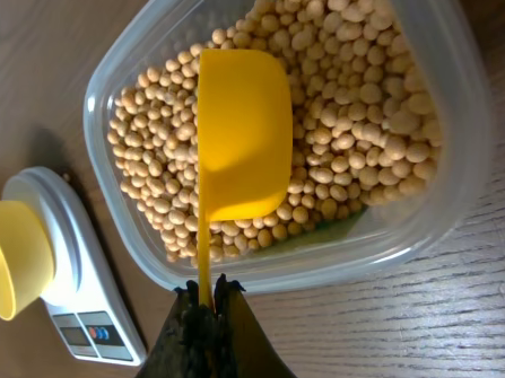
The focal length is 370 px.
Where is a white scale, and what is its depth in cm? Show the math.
Location: (83, 299)
Edge pixels: (27, 169), (110, 363)
Size in the image = sqrt((110 - 27)^2 + (363 - 169)^2) = 211 px
Real size: about 21.5 cm
Depth = focal length * real size / size in the image = 370 * 21.5 / 211 = 37.7 cm
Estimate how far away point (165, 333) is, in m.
0.076
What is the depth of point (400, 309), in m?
0.179
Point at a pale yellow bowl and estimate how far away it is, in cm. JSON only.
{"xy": [5, 242], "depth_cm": 30.9}
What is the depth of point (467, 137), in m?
0.086
